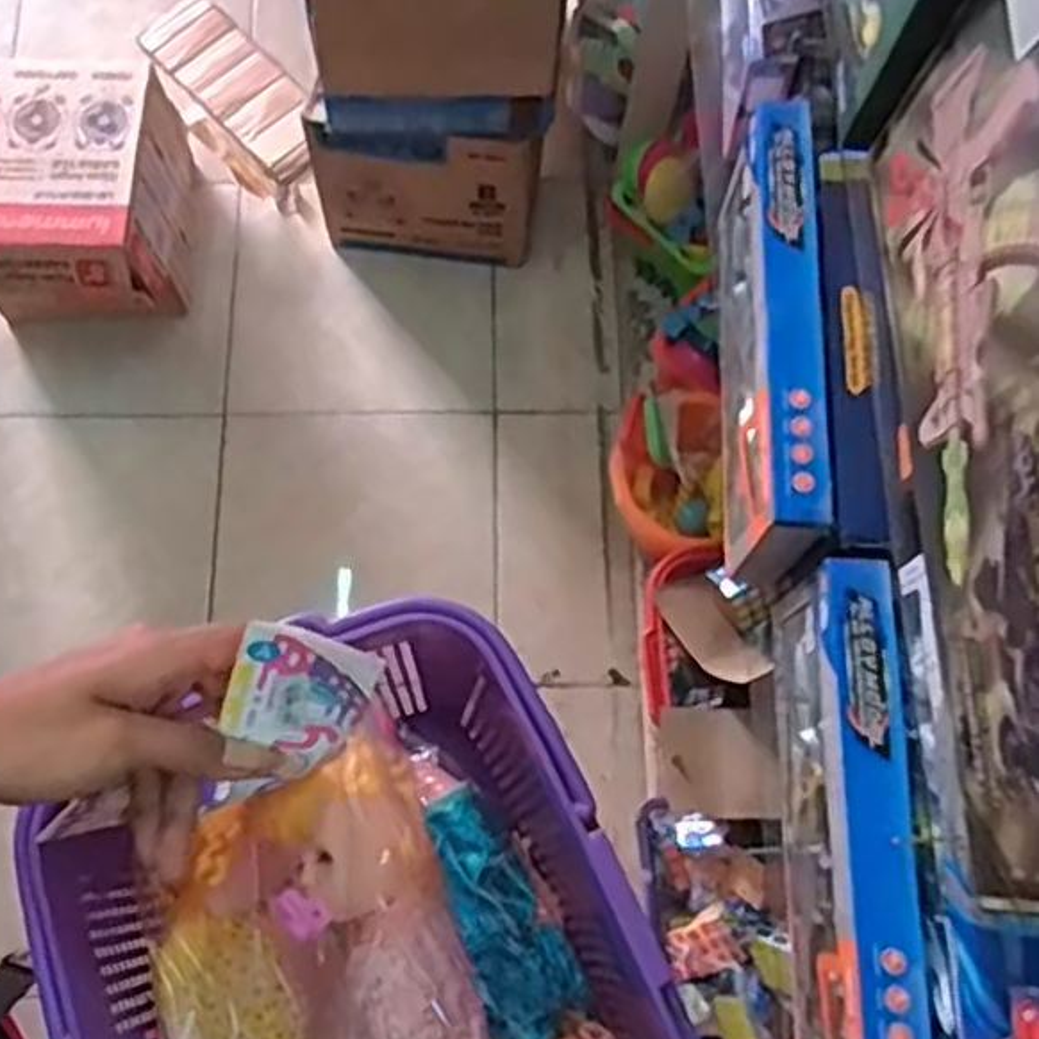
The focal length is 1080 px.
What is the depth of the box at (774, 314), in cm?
86.9
